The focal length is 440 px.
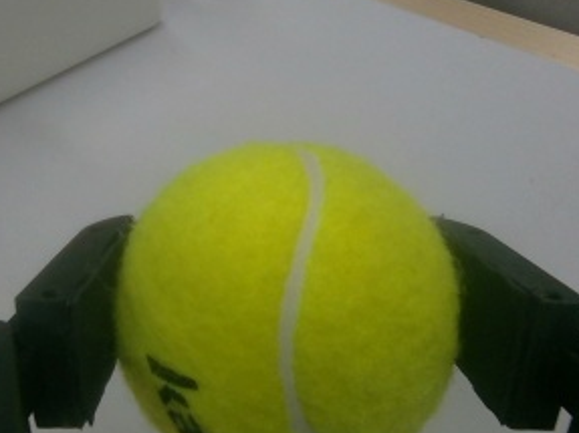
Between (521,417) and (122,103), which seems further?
(122,103)

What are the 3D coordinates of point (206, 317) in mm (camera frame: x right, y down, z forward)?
(-13, 15, 66)

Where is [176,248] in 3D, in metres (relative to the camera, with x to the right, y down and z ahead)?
(-0.019, 0.005, 0.070)

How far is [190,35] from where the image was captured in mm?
323

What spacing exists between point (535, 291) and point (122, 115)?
0.804 feet

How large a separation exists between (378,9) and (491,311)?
13.43 inches

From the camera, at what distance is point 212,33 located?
326 mm

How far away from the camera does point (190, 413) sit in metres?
0.069

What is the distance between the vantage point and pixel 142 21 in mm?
307

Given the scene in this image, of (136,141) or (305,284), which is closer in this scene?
(305,284)

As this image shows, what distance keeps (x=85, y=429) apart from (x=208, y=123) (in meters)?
0.175

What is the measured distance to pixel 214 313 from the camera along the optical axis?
0.066 meters

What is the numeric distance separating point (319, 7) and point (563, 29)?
1736 mm

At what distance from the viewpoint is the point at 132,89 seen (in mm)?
276

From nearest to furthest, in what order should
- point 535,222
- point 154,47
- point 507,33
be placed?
point 535,222 → point 154,47 → point 507,33

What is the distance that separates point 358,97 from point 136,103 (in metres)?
0.141

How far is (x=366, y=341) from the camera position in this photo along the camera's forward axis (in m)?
0.069

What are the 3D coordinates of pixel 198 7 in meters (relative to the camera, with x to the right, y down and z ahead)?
(-0.075, -0.172, 0.350)

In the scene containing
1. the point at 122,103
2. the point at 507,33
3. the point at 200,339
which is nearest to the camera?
the point at 200,339

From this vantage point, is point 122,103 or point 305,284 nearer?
point 305,284

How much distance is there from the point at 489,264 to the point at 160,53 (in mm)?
285

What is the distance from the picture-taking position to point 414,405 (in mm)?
76

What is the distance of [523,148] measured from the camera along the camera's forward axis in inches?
10.45
